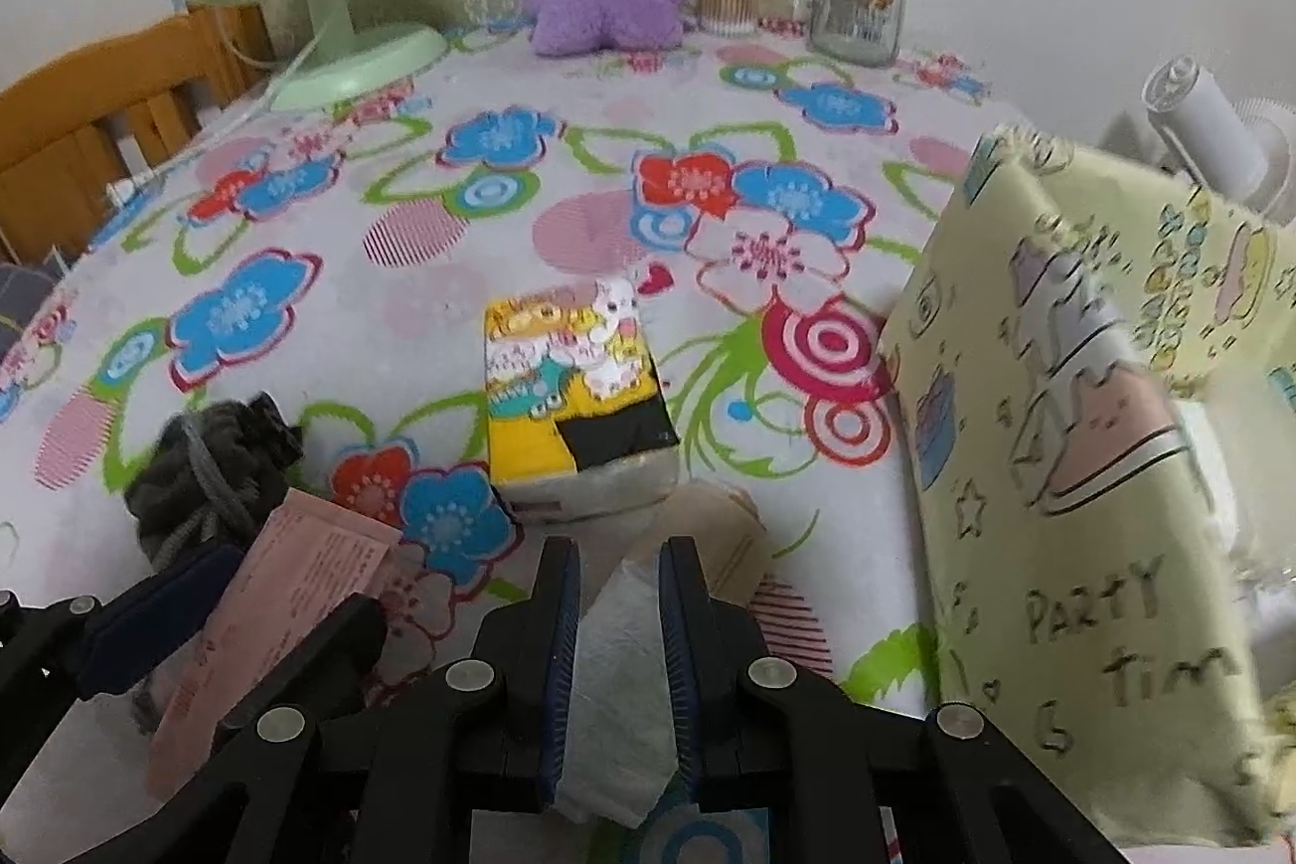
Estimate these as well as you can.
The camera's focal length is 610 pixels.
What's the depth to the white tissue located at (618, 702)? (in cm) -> 12.3 cm from the camera.
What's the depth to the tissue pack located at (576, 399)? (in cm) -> 17.4 cm from the camera.
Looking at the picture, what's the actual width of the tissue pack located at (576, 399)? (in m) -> 0.050 m or so.
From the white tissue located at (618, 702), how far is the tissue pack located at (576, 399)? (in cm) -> approx 8.4 cm
